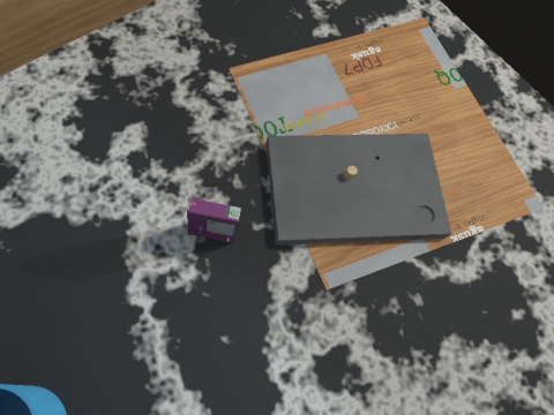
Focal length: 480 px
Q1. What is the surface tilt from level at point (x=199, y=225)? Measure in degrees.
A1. approx. 90°

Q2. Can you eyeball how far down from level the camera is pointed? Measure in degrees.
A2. approx. 67°

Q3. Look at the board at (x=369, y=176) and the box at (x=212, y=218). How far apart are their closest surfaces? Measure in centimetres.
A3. approx. 4.1 cm

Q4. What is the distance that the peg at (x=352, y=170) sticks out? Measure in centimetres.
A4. approx. 1.4 cm

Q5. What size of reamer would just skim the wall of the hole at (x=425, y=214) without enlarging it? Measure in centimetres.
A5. approx. 2.1 cm

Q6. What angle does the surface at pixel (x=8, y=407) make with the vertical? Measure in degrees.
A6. approx. 90°

